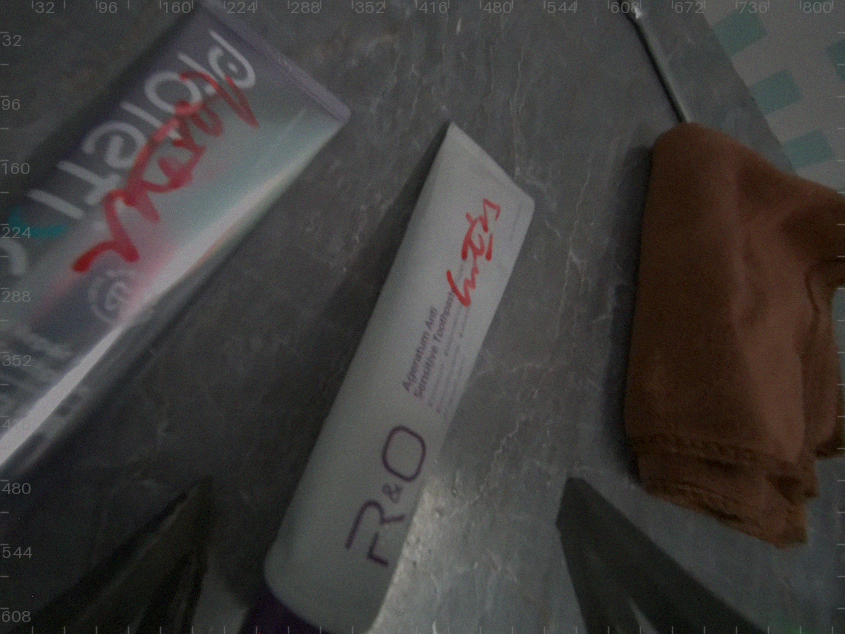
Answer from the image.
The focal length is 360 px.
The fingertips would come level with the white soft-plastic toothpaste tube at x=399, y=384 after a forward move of 18 mm.
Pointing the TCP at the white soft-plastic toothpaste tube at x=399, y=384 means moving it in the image up.
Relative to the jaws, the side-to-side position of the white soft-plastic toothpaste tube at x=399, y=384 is 5 mm right.
